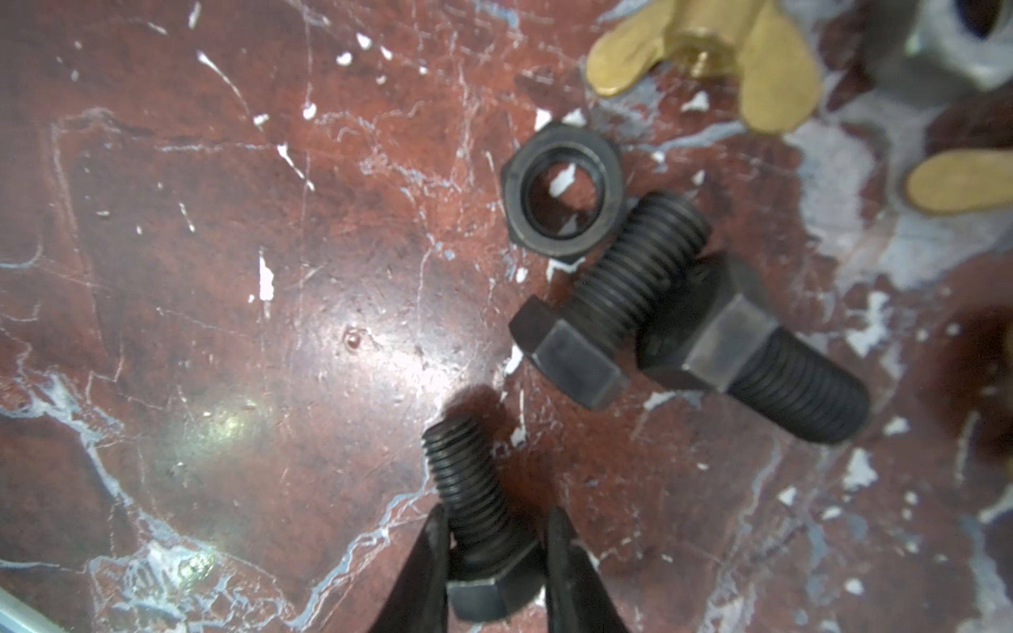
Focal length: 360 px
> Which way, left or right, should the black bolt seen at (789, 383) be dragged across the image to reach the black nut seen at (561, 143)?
left
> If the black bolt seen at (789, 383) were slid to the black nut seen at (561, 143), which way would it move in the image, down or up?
up
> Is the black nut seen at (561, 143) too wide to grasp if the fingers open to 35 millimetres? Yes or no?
no
